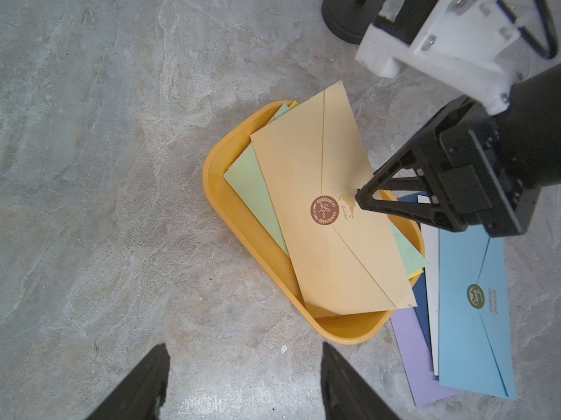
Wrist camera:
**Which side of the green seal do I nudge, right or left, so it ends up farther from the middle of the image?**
left

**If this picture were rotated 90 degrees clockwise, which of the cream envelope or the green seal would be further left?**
the green seal

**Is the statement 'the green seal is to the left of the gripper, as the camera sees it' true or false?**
false

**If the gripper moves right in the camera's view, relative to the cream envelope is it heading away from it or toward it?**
toward it

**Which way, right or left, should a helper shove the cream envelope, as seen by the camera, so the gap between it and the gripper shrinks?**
left

